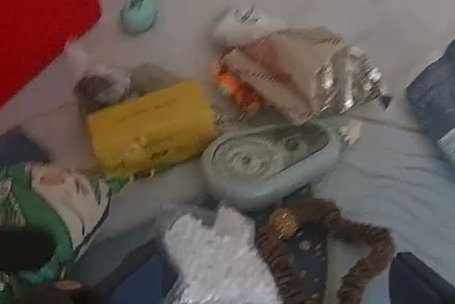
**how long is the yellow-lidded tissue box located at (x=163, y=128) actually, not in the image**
6.9 cm.

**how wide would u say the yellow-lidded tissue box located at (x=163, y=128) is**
4.2 cm.

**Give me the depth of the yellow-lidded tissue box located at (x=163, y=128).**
28.0 cm.

